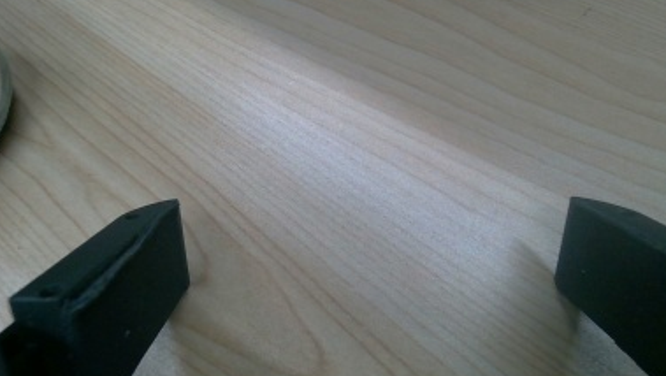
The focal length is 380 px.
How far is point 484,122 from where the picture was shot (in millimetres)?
160

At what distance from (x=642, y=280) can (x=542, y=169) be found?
8.4 cm

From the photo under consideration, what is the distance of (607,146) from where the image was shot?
0.155 meters

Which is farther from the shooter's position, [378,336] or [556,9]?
[556,9]

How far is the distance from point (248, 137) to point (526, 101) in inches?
4.73

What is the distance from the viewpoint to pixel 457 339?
0.397 feet

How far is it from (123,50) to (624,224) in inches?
7.87

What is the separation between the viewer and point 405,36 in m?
0.183

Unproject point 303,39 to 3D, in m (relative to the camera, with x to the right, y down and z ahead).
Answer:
(-0.014, -0.071, 0.181)

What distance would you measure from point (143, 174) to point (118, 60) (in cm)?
6.5

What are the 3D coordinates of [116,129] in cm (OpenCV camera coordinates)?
(-8.9, -2.4, 15.7)

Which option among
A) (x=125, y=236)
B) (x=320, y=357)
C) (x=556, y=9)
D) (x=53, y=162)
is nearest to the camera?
(x=125, y=236)

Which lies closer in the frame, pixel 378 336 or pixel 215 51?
pixel 378 336

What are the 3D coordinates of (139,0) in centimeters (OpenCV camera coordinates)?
(-9.9, -9.6, 19.3)

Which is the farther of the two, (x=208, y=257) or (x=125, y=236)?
(x=208, y=257)

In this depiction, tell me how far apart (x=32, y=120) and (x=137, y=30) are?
2.45 inches

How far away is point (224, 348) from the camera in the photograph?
119 mm

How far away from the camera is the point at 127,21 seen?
0.186m

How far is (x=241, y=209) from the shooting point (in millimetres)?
141

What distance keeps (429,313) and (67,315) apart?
0.334 ft

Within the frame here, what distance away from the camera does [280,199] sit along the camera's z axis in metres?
0.143

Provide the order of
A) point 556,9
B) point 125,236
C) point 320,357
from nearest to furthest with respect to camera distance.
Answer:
point 125,236
point 320,357
point 556,9

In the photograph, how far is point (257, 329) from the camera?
12.2cm
